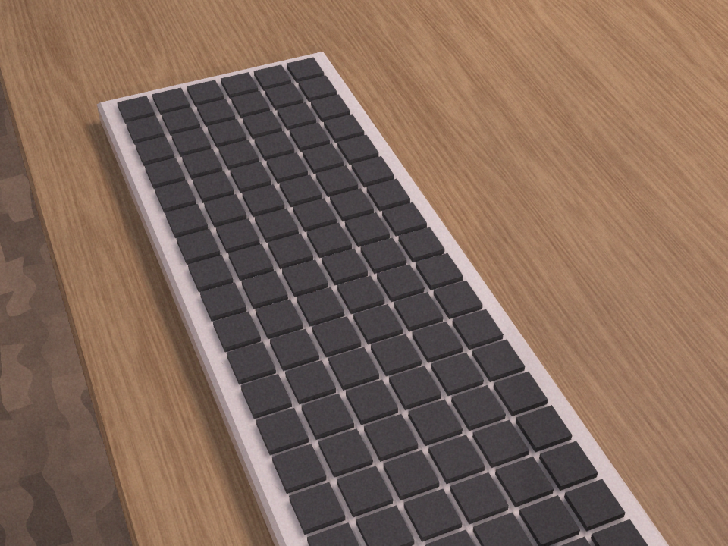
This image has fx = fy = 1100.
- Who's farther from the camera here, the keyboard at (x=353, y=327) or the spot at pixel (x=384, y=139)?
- The spot at pixel (x=384, y=139) is the farther one.
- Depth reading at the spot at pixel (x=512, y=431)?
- It's about 42.9 centimetres away.
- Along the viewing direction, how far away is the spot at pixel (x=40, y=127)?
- Close to 59.4 centimetres.
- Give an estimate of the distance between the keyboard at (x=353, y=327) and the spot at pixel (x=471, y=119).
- I'd say 18.2 centimetres.
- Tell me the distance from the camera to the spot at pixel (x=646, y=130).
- Looks like 59.4 centimetres.
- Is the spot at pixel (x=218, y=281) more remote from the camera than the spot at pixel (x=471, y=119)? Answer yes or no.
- No.
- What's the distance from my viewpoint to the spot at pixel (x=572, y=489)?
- Estimated at 41.3 centimetres.
